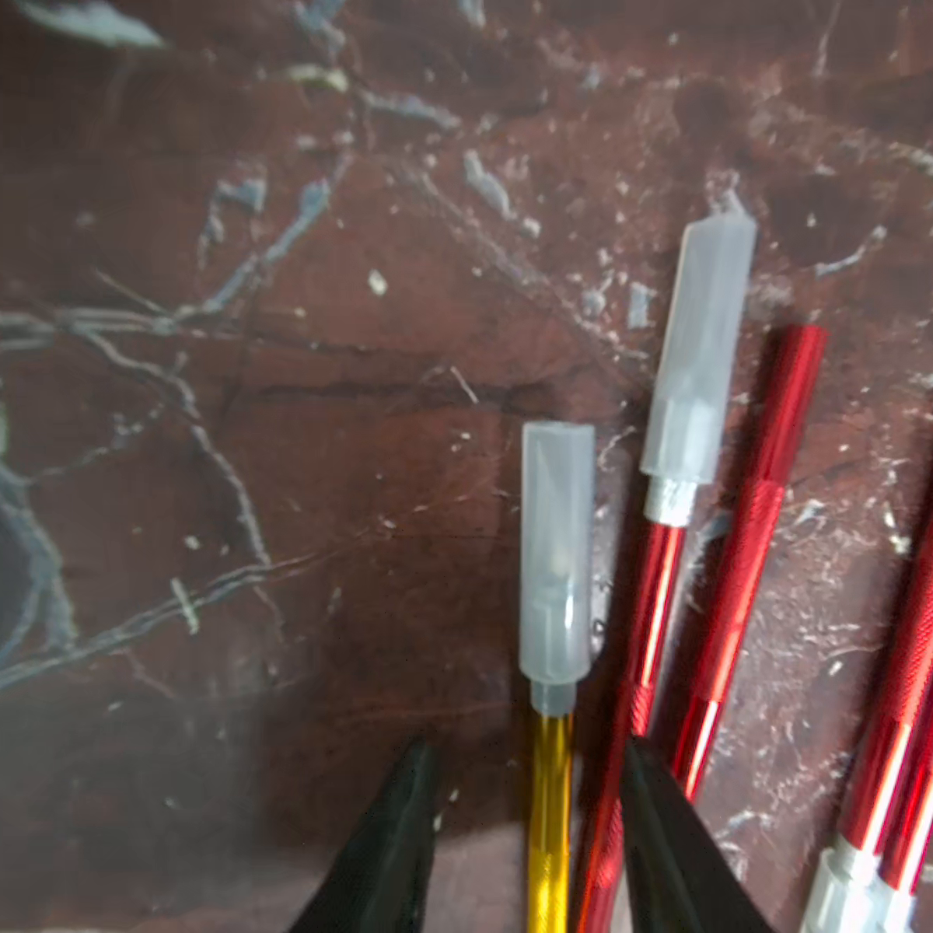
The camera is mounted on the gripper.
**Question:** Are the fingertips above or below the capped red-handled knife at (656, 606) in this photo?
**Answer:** In the photo, the fingertips are below the capped red-handled knife at (656, 606).

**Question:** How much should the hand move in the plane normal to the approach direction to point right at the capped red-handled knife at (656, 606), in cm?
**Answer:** It's 2.4 centimeters to the right and 2.4 centimeters up in the gripper's frame.

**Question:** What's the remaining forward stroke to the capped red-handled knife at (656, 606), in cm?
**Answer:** Approximately 1.1 centimeters.

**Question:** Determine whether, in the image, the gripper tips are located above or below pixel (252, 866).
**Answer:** The gripper tips appear above pixel (252, 866) in the image.

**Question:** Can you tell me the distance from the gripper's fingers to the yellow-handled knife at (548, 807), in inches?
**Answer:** About 0.4 inches.

